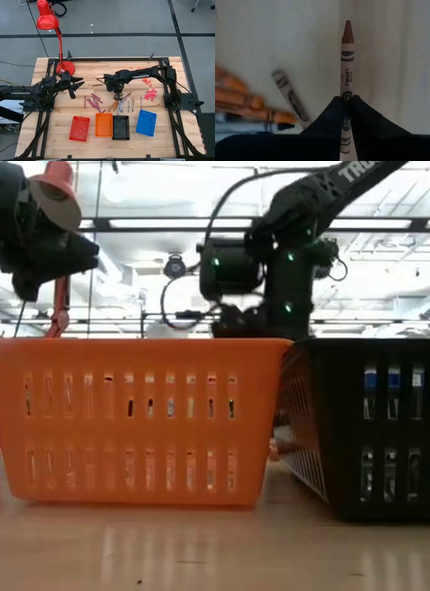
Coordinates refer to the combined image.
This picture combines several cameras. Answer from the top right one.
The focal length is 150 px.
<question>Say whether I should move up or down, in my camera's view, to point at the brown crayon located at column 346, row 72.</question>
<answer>Up</answer>
